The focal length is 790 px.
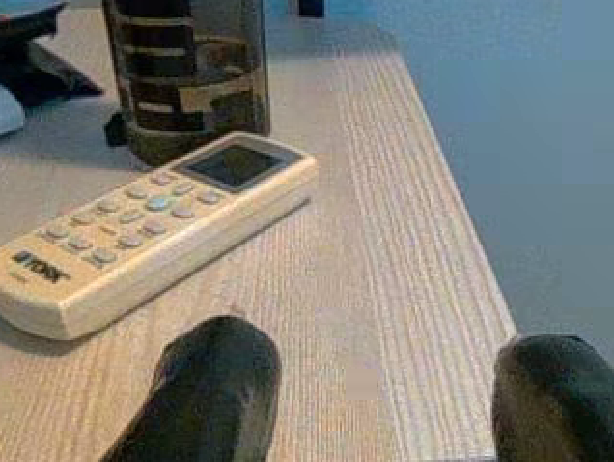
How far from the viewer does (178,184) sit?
32.9 cm

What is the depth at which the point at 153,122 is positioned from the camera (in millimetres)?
375

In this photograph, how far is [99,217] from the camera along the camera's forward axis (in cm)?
30.6

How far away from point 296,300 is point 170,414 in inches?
8.47

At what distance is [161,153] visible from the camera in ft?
1.254

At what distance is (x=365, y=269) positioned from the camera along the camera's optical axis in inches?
11.99

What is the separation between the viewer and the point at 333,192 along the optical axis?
360mm

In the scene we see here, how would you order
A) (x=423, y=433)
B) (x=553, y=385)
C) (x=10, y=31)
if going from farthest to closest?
(x=10, y=31) → (x=423, y=433) → (x=553, y=385)

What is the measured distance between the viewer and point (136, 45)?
0.356 meters

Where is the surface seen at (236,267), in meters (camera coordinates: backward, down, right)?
(-0.308, 0.015, -0.027)

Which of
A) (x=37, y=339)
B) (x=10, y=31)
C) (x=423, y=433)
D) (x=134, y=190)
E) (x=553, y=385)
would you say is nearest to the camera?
(x=553, y=385)

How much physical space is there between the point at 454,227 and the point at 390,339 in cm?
8.2

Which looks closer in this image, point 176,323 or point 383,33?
point 176,323

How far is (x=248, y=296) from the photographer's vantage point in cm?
29.0

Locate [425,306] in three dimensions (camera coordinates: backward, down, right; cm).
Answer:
(-28.4, 2.8, 4.3)

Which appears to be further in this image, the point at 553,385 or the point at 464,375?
the point at 464,375

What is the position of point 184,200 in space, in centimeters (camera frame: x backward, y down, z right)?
(-31.9, -1.2, -4.9)

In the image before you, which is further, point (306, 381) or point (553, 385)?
point (306, 381)

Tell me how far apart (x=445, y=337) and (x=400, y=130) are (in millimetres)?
176

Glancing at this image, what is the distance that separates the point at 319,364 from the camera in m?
0.258

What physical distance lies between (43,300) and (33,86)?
244 millimetres

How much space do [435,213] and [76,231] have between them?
149mm

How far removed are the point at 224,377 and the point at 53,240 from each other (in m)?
0.229
